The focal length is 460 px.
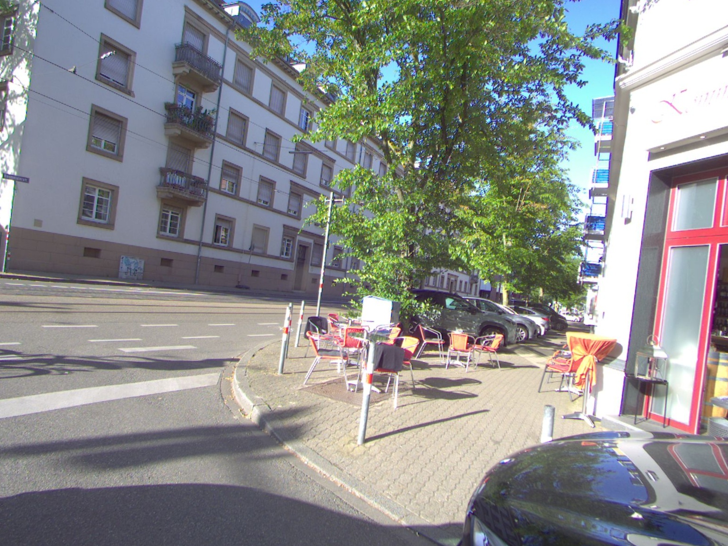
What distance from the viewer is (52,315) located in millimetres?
9536

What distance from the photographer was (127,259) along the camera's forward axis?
2260 cm

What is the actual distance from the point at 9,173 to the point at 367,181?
16677mm

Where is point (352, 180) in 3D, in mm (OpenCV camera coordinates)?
(-329, -2362, 12358)

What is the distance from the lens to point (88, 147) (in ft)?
67.8

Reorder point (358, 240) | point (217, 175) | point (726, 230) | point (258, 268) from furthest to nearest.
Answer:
point (258, 268) > point (217, 175) > point (358, 240) > point (726, 230)

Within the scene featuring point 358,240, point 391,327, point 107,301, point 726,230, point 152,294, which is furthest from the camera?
point 152,294

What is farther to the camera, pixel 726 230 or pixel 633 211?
pixel 633 211

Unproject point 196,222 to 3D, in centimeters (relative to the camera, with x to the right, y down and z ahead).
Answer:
(-977, -285, 2667)

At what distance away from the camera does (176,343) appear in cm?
859

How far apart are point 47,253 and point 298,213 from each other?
61.2 ft

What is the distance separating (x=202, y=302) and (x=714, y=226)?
52.2ft

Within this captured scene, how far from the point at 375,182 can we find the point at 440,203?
1.79 meters

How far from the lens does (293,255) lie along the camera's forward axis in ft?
117

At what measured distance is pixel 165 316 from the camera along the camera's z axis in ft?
39.6

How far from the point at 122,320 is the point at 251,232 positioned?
21.1 m

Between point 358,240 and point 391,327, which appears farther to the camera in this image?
point 358,240

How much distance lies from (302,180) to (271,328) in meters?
24.2

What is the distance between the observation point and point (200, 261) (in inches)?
1073

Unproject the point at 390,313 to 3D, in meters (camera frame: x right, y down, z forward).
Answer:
(0.57, 0.86, 10.20)

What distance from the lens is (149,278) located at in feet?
79.4

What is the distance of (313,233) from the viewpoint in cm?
3776

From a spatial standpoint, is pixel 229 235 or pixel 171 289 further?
pixel 229 235
